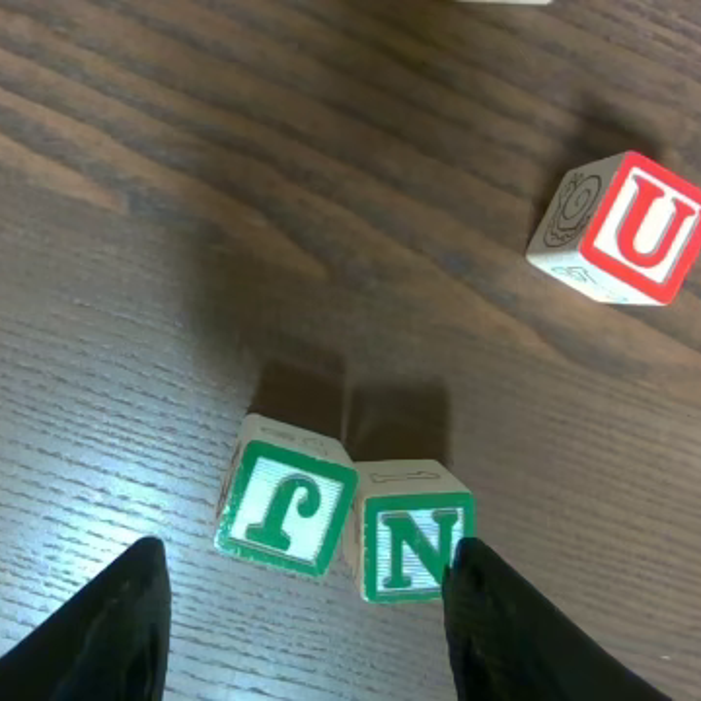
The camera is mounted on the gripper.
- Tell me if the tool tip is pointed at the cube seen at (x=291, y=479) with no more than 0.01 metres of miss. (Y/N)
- N.
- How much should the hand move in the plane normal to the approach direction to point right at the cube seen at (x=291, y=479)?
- 0.002 metres left, 0.025 metres down.
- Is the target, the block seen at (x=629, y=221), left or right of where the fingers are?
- Right.
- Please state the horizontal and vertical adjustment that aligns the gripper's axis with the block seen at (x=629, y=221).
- 0.084 metres right, 0.032 metres up.
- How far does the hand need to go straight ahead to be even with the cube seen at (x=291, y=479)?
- 0.056 metres.
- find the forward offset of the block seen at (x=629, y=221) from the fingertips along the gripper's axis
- 0.088 metres.
